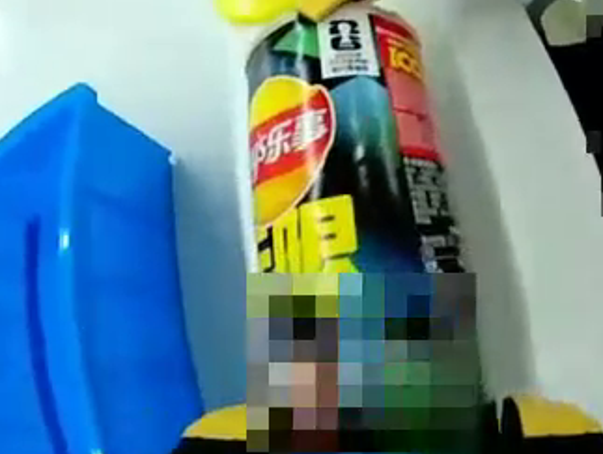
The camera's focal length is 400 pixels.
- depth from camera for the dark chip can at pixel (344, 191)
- roughly 9.5 cm
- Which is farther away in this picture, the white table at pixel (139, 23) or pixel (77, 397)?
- the white table at pixel (139, 23)
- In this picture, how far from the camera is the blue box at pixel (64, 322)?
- roughly 11.5 cm
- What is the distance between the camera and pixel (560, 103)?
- roughly 13.9 cm
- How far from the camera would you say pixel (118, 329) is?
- roughly 13.4 cm
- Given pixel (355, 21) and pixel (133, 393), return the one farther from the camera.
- pixel (133, 393)
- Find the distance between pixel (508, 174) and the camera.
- roughly 14.3 cm
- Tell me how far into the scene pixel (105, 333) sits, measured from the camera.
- roughly 12.6 cm
